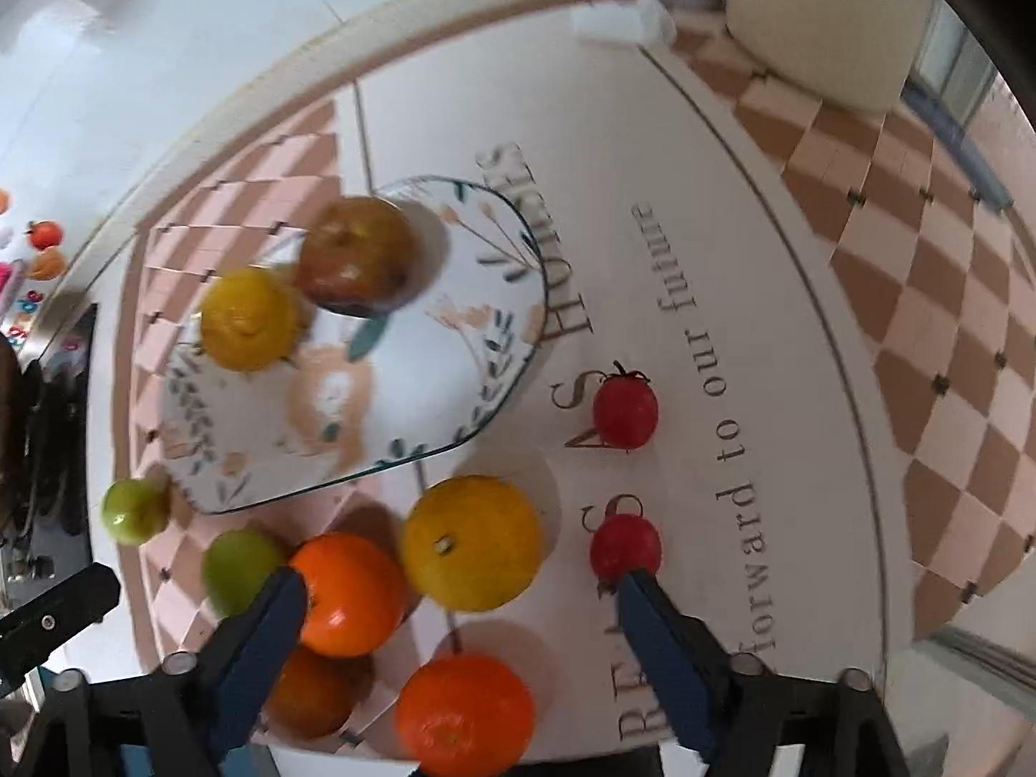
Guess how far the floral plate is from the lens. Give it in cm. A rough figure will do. roughly 23 cm
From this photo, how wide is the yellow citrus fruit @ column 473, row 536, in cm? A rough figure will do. roughly 6 cm
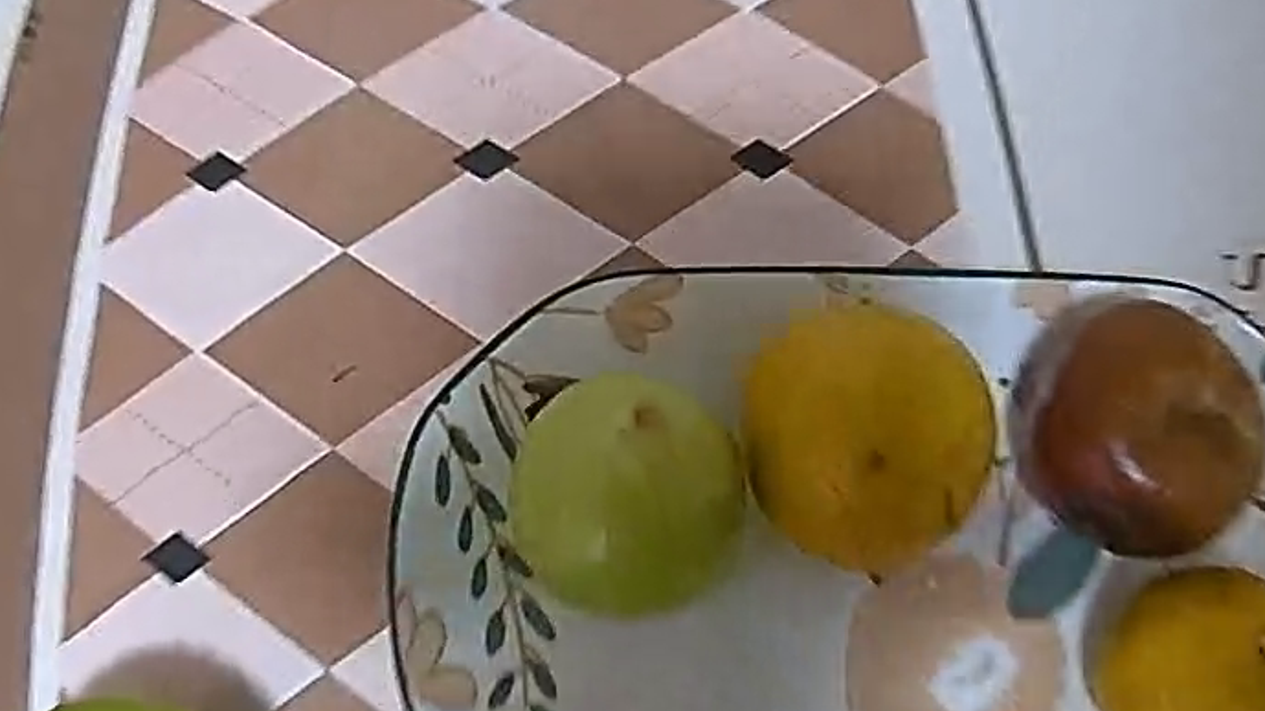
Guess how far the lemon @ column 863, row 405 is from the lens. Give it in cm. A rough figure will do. roughly 24 cm
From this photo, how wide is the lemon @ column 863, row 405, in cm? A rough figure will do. roughly 6 cm
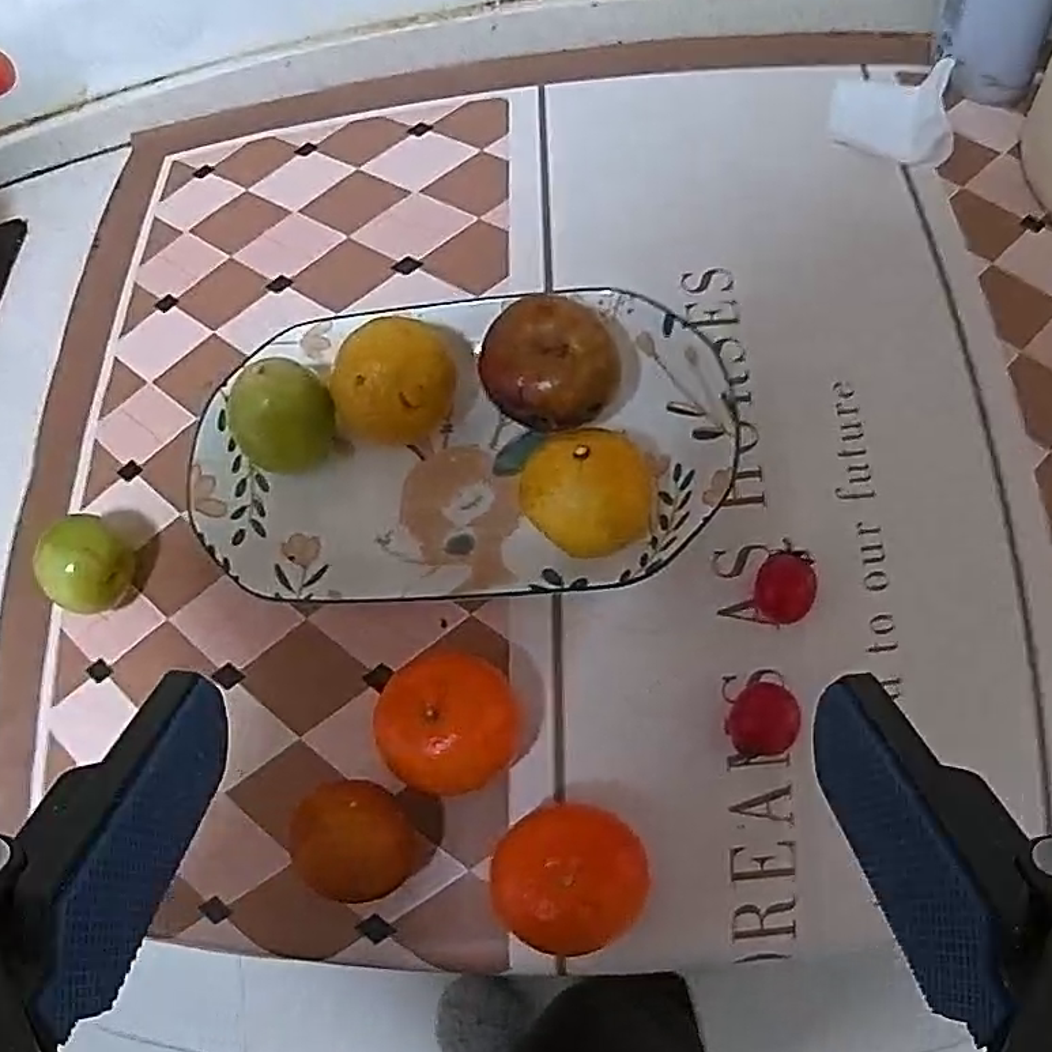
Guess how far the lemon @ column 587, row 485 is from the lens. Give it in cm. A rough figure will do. roughly 34 cm
